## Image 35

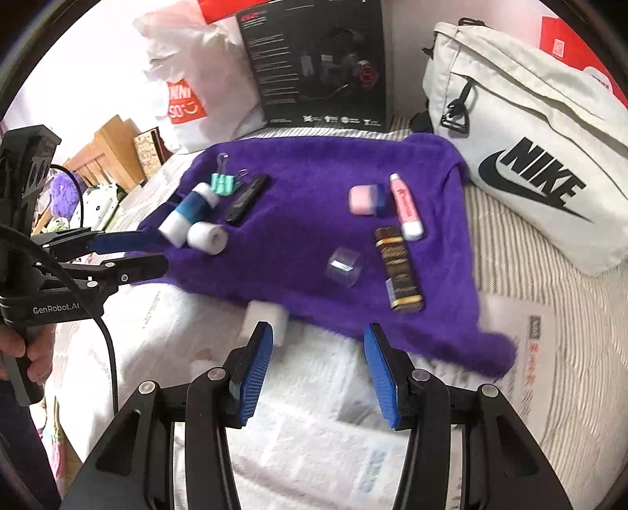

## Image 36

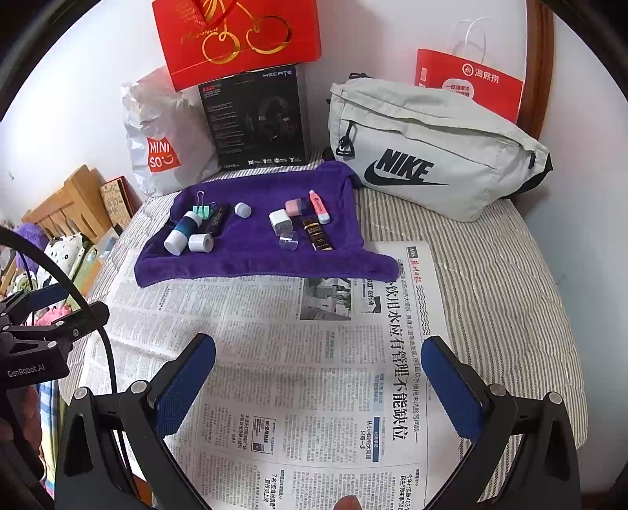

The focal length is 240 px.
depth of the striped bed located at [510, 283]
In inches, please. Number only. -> 11.1
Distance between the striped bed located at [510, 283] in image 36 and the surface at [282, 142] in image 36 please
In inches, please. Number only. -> 19.8
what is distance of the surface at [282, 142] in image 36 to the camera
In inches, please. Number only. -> 18.3
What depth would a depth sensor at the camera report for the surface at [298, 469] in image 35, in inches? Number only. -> 4.9
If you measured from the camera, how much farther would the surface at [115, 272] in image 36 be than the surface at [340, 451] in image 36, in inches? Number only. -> 6.9
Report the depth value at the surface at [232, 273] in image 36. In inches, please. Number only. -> 12.5
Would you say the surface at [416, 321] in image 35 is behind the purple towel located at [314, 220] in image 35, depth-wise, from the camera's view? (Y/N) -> N
